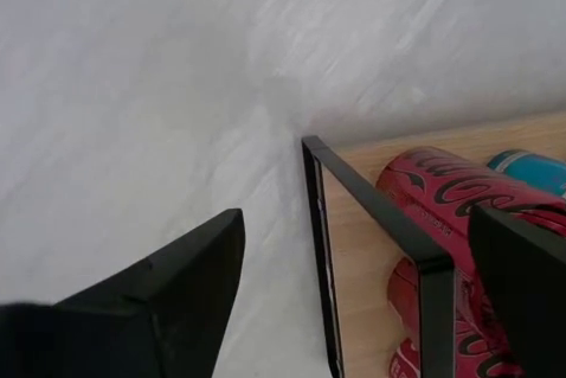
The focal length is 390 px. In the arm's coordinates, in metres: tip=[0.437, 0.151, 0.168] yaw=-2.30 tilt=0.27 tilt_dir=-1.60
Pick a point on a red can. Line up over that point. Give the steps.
Red can: at (435, 184)
Where the gripper would land: (283, 149)
Gap right in the picture: about 0.061 m
Gap up in the picture: about -0.004 m
Picture right, in the arm's axes = (cos(yaw), sin(yaw)) = (cos(-2.30), sin(-2.30)) = (-0.666, -0.746)
Picture up, in the arm's axes = (-sin(yaw), cos(yaw)) = (0.746, -0.666)
Move = gap right * picture right + gap up * picture up = 0.061 * (-0.666, -0.746) + (-0.004) * (0.746, -0.666) = (-0.044, -0.043) m
Goal = tip + move = (0.437, 0.151) + (-0.044, -0.043) = (0.393, 0.108) m
Distance to move = sqrt((-0.044)^2 + (-0.043)^2) = 0.062 m
Lined up to begin with (within 0.02 m)? 0.062 >= 0.02, so no
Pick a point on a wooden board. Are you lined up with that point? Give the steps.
Wooden board: at (551, 134)
Where the gripper would land: (283, 149)
Gap right in the picture: about 0.181 m
Gap up in the picture: about 0.012 m
Picture right, in the arm's axes = (cos(yaw), sin(yaw)) = (cos(-2.30), sin(-2.30)) = (-0.666, -0.746)
Picture up, in the arm's axes = (-sin(yaw), cos(yaw)) = (0.746, -0.666)
Move = gap right * picture right + gap up * picture up = 0.181 * (-0.666, -0.746) + 0.012 * (0.746, -0.666) = (-0.112, -0.143) m
Goal = tip + move = (0.437, 0.151) + (-0.112, -0.143) = (0.325, 0.008) m
Distance to move = sqrt((-0.112)^2 + (-0.143)^2) = 0.182 m
Lined up (within 0.02 m)? 0.182 >= 0.02, so no
